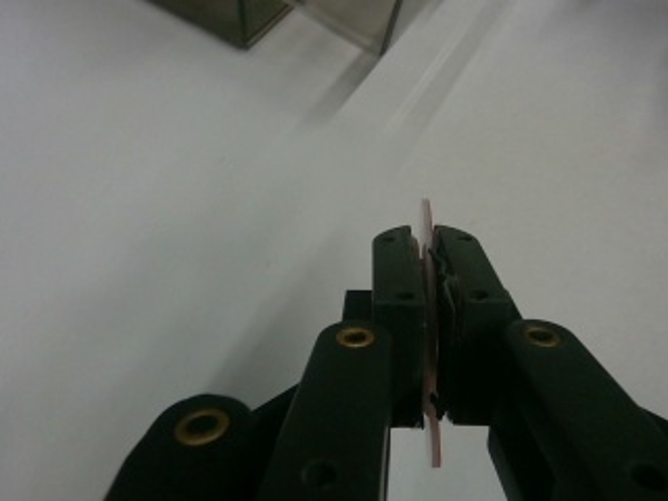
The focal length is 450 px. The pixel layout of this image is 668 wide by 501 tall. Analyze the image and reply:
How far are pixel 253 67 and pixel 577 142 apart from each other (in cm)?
16.8

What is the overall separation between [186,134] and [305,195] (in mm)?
59

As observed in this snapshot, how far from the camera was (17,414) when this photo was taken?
152mm

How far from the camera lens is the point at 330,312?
17.3 cm

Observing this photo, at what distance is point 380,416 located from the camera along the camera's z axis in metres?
0.055

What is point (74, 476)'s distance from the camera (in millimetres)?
145

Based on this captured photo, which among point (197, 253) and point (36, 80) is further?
point (36, 80)

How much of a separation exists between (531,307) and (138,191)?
0.167 metres

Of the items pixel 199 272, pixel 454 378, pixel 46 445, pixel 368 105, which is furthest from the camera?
pixel 368 105

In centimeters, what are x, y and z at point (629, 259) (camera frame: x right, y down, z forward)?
(13.5, 0.4, 19.4)

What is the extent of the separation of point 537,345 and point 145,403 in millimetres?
133

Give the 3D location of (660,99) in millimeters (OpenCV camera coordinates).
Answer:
(189, -88, 243)

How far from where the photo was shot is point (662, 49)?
26.4 centimetres

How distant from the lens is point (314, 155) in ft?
0.673

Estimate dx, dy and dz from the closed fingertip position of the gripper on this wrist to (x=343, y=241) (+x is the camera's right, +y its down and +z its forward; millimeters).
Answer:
(-16, -11, 75)

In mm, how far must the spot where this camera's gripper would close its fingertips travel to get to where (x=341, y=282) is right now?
69

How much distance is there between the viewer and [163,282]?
0.174 metres

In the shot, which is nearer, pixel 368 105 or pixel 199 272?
pixel 199 272

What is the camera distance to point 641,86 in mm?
247

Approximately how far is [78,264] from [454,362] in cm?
15.1

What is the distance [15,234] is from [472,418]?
177mm

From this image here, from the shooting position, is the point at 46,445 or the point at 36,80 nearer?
the point at 46,445

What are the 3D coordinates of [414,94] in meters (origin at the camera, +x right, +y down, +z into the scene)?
(0.041, -0.079, 0.227)

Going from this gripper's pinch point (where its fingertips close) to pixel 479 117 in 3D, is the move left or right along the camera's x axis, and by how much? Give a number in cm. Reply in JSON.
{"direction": "right", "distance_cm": 5.3}

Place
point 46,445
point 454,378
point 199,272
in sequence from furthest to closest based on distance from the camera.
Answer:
1. point 199,272
2. point 46,445
3. point 454,378

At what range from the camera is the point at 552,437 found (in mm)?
54

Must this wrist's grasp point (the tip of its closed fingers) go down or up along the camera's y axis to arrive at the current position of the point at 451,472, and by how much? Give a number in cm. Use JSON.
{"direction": "down", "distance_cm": 6.8}
